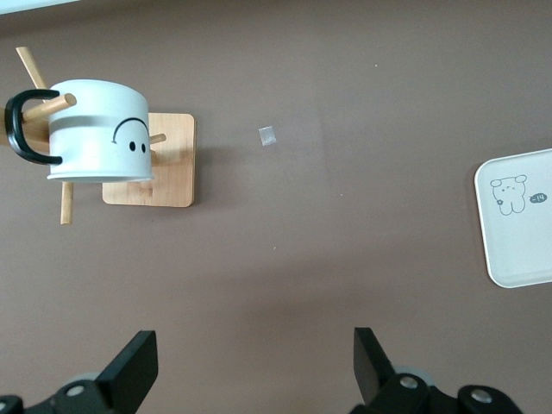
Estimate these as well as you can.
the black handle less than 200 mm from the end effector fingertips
no
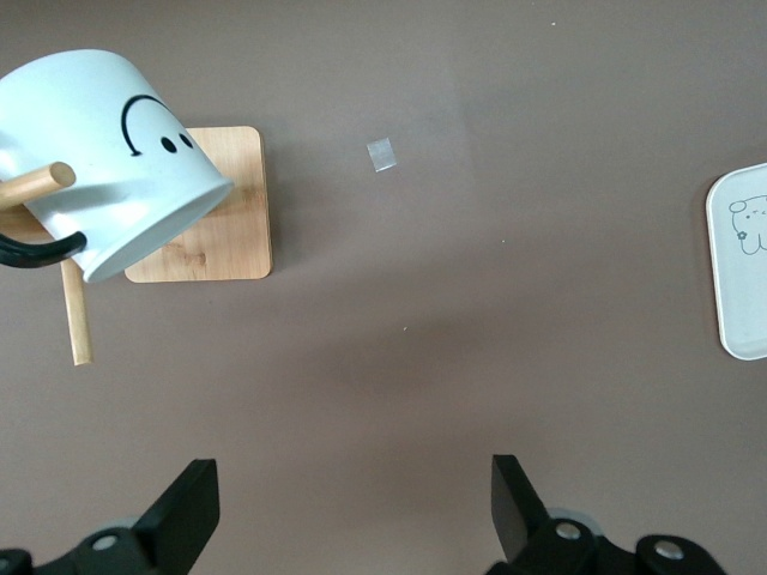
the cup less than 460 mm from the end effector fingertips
yes
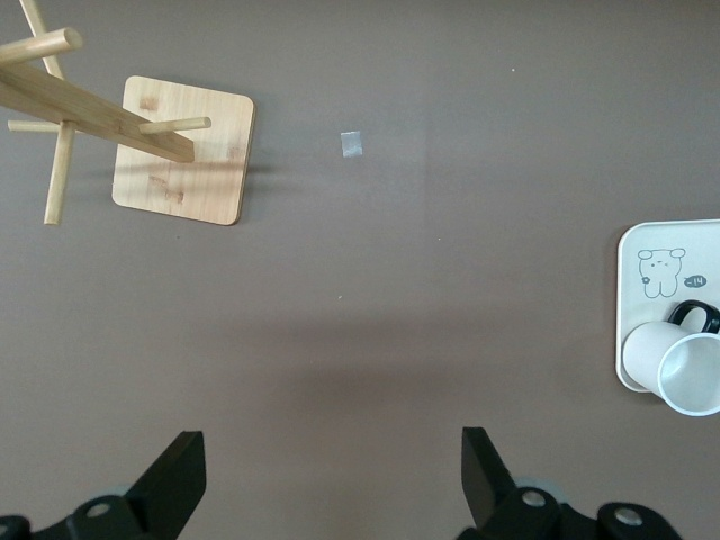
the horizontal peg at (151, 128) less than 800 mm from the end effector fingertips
yes
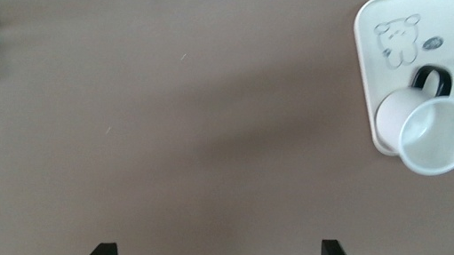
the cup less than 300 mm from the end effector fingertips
no
